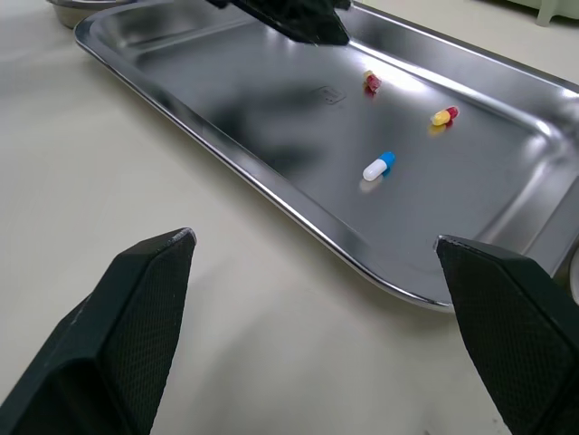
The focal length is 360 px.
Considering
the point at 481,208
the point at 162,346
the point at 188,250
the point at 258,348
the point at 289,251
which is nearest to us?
the point at 162,346

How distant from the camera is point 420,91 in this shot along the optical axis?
0.253 m

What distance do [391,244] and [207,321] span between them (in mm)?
83

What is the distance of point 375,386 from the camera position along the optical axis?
0.111 m

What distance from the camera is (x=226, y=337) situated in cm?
11.8

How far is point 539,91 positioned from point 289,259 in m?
0.209

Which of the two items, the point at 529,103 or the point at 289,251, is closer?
the point at 289,251

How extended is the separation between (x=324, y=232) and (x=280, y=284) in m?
0.026

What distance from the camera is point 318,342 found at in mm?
120

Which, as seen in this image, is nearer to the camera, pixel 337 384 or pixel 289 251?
pixel 337 384

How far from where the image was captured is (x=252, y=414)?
10.3 cm

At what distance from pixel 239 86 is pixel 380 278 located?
0.174 metres

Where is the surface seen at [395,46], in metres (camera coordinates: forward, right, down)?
(0.276, 0.085, -0.138)

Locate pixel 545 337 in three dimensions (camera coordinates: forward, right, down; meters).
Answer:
(0.060, 0.045, 0.020)

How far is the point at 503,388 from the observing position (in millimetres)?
72

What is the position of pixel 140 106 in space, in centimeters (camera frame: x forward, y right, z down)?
(20.6, -8.7, -6.7)

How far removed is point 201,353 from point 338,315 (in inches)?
1.92

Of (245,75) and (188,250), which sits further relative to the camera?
(245,75)

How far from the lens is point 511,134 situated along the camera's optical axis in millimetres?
226

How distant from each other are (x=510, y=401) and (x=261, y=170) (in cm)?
11.3

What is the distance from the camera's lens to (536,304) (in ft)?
0.206

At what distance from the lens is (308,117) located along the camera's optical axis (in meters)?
0.218

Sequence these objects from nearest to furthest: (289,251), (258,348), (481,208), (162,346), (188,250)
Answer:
(162,346)
(188,250)
(258,348)
(289,251)
(481,208)
